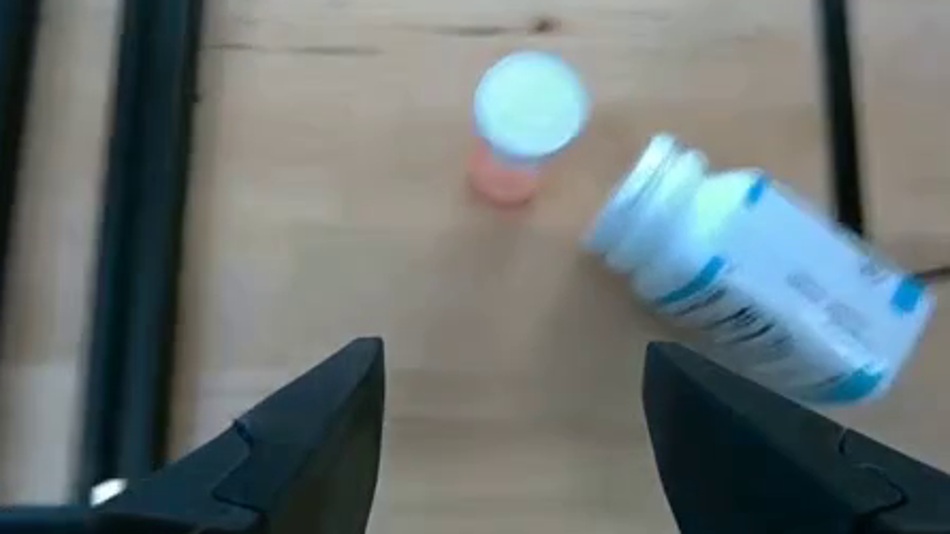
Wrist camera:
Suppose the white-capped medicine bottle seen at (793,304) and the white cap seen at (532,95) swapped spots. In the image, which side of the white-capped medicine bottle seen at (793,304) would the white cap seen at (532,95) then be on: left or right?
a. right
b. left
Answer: a
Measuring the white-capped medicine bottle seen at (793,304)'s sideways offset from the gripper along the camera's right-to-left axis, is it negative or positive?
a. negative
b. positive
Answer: a
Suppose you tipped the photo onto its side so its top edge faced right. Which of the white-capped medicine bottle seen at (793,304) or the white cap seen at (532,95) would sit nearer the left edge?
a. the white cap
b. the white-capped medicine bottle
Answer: b
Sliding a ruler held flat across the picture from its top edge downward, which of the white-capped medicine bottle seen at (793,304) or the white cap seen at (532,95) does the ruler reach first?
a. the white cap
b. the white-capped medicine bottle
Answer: a
